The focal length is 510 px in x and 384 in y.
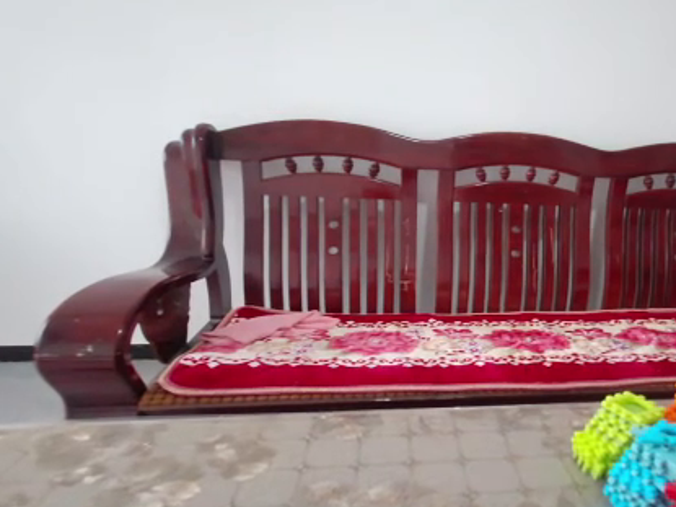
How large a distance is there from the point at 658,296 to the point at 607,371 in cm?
64.0

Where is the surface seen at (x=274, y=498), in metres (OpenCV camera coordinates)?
(-0.060, 0.319, 0.512)

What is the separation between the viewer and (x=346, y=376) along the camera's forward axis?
0.983 m

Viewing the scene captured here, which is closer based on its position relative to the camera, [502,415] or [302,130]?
[502,415]

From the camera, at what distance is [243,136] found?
1.418m

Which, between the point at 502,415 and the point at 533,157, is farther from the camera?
the point at 533,157

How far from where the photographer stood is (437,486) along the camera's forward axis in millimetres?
500

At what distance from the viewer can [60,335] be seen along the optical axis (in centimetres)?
95.8

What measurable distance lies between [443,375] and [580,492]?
0.492 m

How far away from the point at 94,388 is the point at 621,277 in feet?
4.233

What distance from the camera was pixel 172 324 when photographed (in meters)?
1.271

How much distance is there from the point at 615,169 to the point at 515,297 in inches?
22.28

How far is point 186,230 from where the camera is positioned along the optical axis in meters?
1.429

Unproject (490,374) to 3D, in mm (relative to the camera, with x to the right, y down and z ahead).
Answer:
(295, 313, 946)

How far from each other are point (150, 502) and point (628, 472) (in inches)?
18.06

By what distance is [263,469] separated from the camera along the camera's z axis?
55.9cm

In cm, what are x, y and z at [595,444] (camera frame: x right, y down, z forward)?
(27.1, 27.2, 48.1)

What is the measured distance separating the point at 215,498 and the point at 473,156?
117.9 centimetres

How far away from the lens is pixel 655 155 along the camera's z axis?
1332 mm

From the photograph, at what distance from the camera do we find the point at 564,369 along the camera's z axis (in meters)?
0.923
